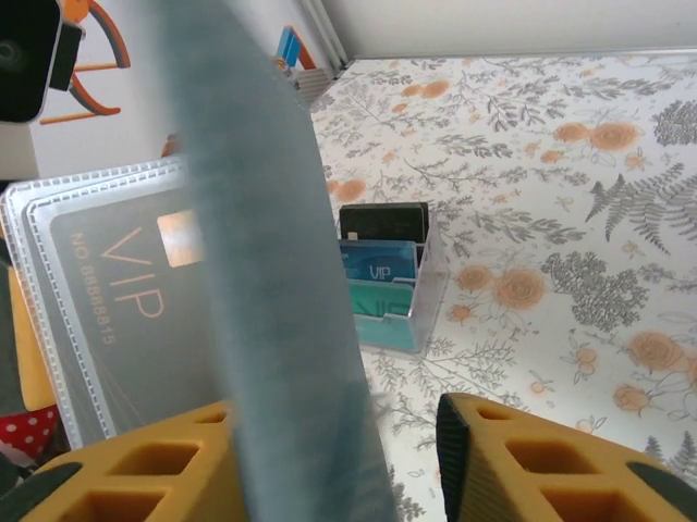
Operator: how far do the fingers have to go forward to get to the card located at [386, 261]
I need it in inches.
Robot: 10.9
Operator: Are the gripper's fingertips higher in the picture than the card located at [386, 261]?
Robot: no
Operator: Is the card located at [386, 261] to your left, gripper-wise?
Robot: no
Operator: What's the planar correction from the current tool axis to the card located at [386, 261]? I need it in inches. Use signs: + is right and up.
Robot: 1.3, -4.0
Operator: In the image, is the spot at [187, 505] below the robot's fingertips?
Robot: yes
